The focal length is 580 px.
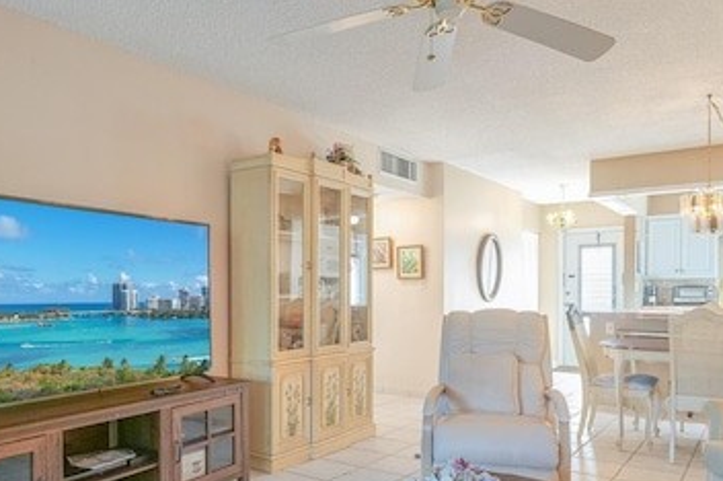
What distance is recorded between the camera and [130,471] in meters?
2.79

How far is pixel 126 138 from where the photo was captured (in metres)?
3.47

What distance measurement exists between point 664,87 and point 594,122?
85 cm

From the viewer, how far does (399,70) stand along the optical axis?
12.2 feet

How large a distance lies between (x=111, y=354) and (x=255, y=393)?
1077mm

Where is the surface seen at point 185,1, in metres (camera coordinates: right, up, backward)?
(-0.82, 1.10, -2.88)

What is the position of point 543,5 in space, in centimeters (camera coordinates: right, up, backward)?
(86, 110, -289)

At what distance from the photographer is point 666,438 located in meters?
4.45

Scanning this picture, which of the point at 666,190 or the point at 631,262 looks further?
the point at 631,262

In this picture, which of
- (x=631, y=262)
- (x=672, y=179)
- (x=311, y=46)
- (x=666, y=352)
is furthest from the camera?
(x=631, y=262)

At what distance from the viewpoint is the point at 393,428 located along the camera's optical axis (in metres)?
4.81

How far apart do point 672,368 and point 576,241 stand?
4867 millimetres

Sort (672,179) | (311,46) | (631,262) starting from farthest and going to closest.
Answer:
(631,262), (672,179), (311,46)

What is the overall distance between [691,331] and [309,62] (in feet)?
10.2

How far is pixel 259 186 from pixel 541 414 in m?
2.25

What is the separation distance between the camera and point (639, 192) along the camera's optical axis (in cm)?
597

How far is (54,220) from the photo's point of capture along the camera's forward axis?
2.79 m

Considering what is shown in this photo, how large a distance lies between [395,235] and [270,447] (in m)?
3.37

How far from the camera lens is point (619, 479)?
3.50m

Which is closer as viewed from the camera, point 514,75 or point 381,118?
point 514,75

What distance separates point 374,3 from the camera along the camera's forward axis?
2.90m

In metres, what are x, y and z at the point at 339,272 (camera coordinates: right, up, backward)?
(-0.16, -0.25, -4.35)

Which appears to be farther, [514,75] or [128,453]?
[514,75]
